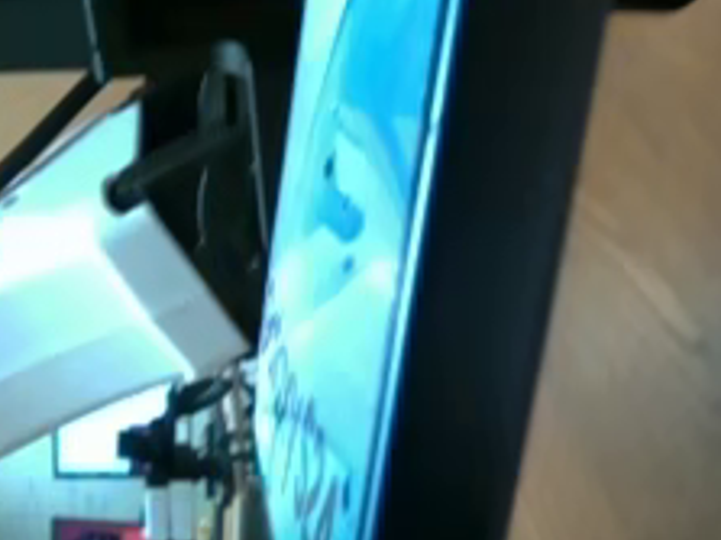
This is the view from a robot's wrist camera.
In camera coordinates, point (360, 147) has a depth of 68 mm.
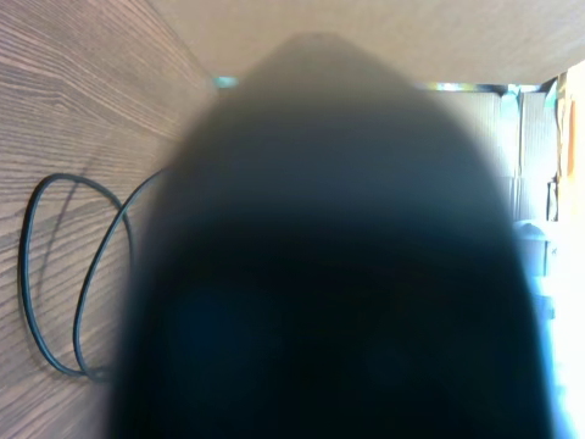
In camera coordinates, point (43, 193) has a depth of 314 mm.
